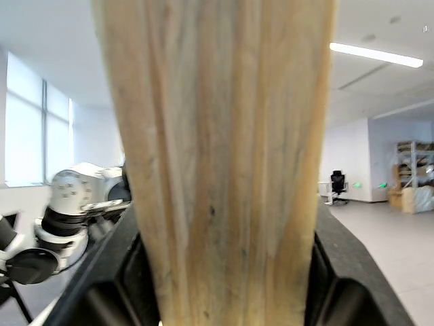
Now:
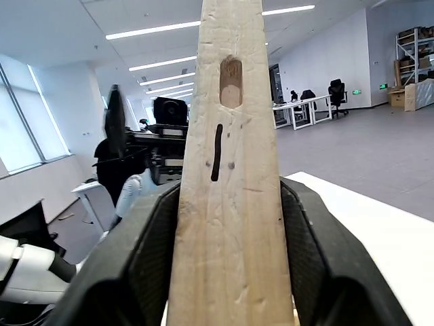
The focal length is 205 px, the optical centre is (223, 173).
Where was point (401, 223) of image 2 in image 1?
hidden
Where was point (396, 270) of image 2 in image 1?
out of view
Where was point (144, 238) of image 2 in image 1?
on the gripper
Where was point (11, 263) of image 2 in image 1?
out of view
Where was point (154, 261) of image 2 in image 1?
on the gripper
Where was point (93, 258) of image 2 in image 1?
on the gripper
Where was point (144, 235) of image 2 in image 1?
on the gripper
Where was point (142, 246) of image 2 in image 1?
on the gripper
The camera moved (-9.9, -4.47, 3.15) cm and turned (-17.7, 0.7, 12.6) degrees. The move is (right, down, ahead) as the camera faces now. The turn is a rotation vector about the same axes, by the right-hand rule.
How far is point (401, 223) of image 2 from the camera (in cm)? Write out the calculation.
Match in image 1: hidden, so can't triangulate
Depth by eye ≈ 46.6 cm
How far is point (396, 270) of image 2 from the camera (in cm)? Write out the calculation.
Match in image 1: out of view, so can't triangulate
Depth by eye ≈ 36.1 cm
